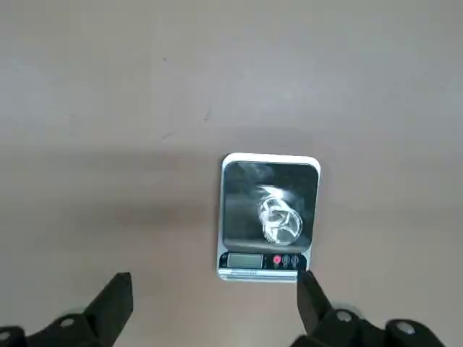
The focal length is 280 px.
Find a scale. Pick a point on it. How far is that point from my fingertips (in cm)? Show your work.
Where the fingertips would meet: at (217, 272), depth: about 15.6 cm
Scale: at (269, 191), depth: about 40.6 cm
Forward = object depth - fingertip depth = 40.6 - 15.6 = 25.0 cm
Right of the fingertips: about 6.2 cm
Down from the fingertips: about -3.1 cm
Straight-line distance = sqrt(forward^2 + right^2 + down^2) = sqrt(25.0^2 + 6.2^2 + (-3.1)^2) = 25.9 cm
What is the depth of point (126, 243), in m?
0.440
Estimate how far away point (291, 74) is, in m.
0.405
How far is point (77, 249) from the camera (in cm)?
43.8
